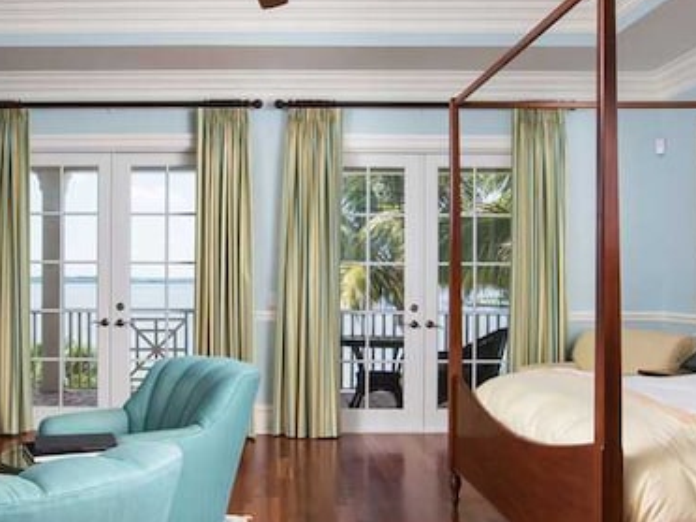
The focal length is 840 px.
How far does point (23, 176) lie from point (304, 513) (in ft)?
10.9

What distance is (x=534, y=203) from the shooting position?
6196 millimetres

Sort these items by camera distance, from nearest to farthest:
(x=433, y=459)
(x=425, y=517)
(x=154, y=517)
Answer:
(x=154, y=517)
(x=425, y=517)
(x=433, y=459)

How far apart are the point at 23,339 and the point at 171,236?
1.31m

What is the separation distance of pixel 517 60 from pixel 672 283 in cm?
193

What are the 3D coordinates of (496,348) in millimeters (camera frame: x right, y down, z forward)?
(1079, 648, 6322)

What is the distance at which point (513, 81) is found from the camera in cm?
629

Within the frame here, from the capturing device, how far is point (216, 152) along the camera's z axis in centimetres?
597

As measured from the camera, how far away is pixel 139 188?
615 centimetres

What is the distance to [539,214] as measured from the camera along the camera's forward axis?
6190 millimetres

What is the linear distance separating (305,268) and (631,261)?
2413 mm

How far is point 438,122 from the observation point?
20.6 feet

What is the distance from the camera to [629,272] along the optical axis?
6.44 metres

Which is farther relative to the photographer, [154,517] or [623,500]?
[623,500]

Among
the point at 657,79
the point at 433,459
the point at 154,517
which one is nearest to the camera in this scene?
the point at 154,517

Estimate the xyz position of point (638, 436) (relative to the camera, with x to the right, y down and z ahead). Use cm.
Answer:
(88, 54, 266)

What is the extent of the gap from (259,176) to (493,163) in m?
1.72

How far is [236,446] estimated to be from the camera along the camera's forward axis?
11.4ft

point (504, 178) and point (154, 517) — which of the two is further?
point (504, 178)

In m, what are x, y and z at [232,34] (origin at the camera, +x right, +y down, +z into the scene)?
(-0.73, -1.42, 5.31)

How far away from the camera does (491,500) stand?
12.1 ft

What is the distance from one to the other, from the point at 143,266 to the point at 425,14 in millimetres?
2652

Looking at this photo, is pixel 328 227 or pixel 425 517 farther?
pixel 328 227
